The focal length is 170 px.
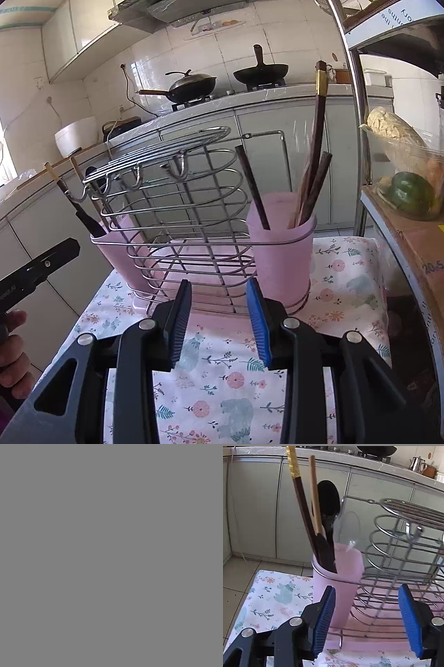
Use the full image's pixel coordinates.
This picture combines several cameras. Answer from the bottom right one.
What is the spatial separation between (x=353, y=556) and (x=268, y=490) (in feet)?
2.947

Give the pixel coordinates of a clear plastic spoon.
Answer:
(348, 529)

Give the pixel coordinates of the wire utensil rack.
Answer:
[411,556]

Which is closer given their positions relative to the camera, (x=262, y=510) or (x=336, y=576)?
(x=336, y=576)

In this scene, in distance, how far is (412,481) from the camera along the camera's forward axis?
33.83 inches

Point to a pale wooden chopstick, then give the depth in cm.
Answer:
(314, 492), 17.5 cm

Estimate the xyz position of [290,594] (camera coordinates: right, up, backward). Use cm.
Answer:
(-9.1, -8.0, -34.4)

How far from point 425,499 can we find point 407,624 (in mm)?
1055

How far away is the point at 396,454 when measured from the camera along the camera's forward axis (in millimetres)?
1241

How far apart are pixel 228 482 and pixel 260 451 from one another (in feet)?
0.959

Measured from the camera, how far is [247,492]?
0.905 metres

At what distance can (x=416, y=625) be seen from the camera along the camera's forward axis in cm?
7.4

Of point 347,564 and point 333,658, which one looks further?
point 333,658

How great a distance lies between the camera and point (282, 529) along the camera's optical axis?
103.7cm

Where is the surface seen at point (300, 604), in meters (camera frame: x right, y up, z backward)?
(-0.069, -0.095, -0.332)

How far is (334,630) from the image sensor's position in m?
0.247

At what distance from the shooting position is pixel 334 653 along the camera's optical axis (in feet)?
0.849

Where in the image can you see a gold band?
(293, 464)

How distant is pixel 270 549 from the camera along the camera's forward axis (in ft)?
3.665

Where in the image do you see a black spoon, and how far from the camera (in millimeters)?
(327,503), 193 millimeters

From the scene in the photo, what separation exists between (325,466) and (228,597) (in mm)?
926

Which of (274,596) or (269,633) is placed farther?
(274,596)
